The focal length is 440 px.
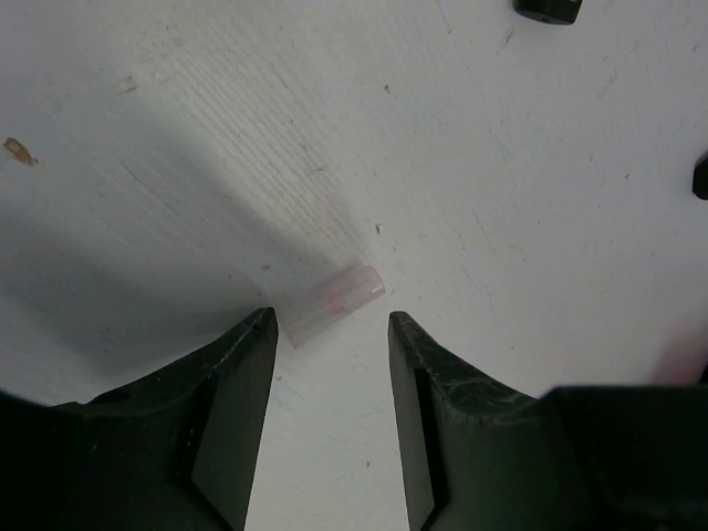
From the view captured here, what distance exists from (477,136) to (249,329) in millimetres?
109

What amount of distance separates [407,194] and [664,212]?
185mm

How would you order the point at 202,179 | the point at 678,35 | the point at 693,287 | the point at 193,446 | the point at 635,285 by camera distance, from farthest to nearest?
the point at 693,287
the point at 635,285
the point at 678,35
the point at 202,179
the point at 193,446

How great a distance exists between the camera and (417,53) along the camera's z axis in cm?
13.8

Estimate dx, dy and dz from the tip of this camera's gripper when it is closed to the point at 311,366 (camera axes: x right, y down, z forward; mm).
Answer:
(-8, 21, 19)

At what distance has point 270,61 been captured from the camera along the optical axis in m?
0.119

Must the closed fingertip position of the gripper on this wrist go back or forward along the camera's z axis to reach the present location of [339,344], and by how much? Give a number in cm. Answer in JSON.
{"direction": "forward", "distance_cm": 2.2}

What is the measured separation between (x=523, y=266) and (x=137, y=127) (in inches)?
6.76

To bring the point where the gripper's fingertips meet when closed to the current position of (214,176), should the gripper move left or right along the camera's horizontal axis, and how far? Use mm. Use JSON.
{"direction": "left", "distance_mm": 32}

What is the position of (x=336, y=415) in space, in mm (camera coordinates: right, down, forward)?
(-4, 63, 187)

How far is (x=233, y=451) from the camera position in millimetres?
100

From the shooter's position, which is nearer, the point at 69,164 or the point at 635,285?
the point at 69,164

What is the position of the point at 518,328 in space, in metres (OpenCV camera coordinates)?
(0.089, 0.030, 0.224)

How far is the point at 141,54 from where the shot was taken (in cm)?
10.4

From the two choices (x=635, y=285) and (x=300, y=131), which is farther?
(x=635, y=285)

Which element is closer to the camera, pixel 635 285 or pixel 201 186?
pixel 201 186

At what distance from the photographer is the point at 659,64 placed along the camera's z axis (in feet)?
0.640

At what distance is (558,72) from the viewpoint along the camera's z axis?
0.169m

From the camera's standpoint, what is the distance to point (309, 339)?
6.43 inches

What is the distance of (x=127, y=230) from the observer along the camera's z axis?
119mm

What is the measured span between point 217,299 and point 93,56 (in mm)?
73

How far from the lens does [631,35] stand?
0.179 m

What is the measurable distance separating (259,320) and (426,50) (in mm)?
101

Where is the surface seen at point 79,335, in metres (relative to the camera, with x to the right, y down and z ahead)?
(-0.077, 0.019, 0.124)

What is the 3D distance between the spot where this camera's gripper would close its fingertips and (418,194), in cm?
5.6

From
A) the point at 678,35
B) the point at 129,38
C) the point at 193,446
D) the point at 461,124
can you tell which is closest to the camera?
the point at 193,446

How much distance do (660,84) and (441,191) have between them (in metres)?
0.129
